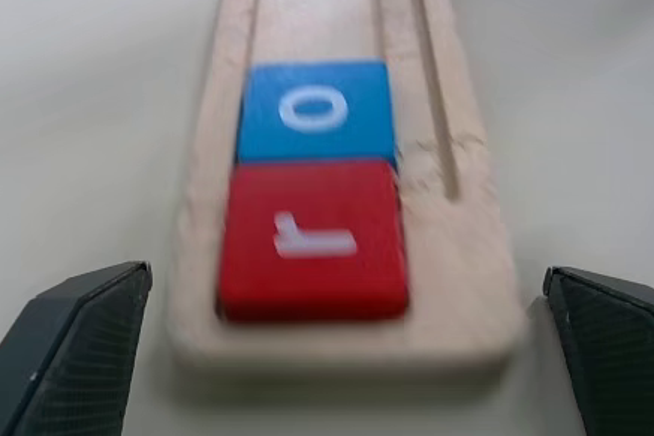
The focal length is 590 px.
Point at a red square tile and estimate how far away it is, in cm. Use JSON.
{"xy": [313, 250], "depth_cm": 9.0}
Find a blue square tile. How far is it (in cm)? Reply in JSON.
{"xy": [306, 111], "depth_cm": 11.1}
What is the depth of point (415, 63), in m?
0.126
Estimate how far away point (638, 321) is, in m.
0.075
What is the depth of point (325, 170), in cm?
10.0
